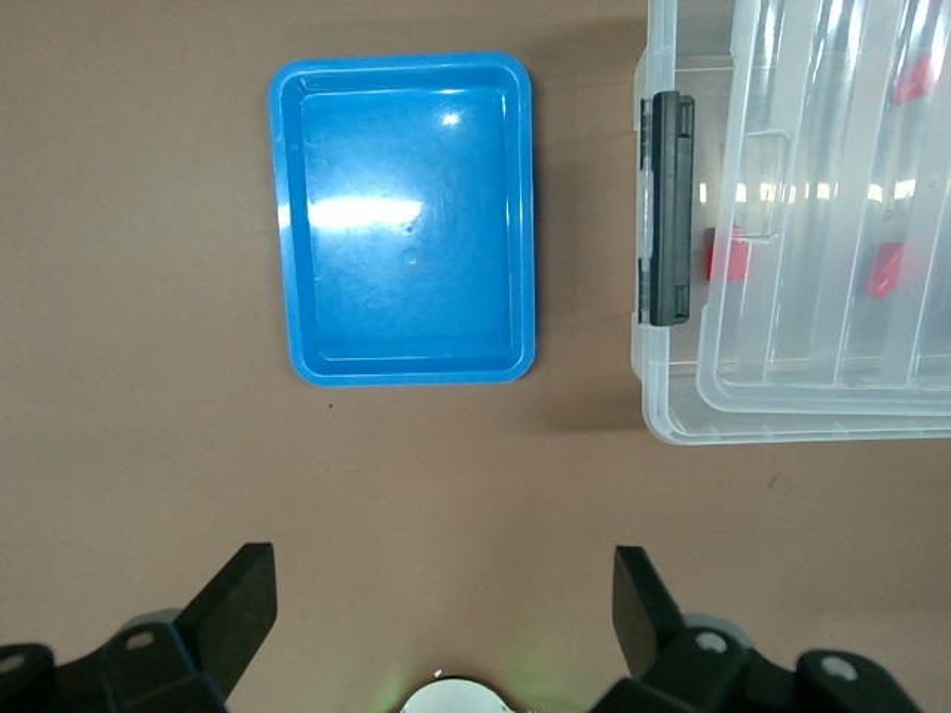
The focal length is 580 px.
How far away does the handle at pixel (669, 208) sit from the point where this was shot (inches)? No need to be exact.
=> 18
need to line up on the handle at pixel (669, 208), how much each way
Measure in inches. No need to be exact.
=> right 6, then up 6
